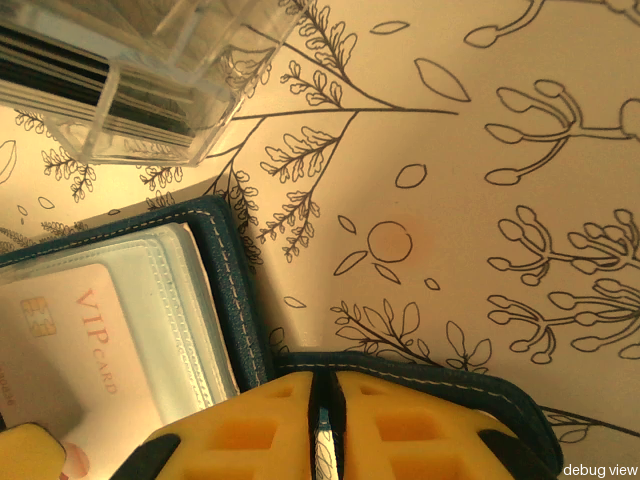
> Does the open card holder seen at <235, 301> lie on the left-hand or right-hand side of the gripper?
left
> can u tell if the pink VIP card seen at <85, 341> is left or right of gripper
left
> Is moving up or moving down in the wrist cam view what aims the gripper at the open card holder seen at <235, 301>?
up
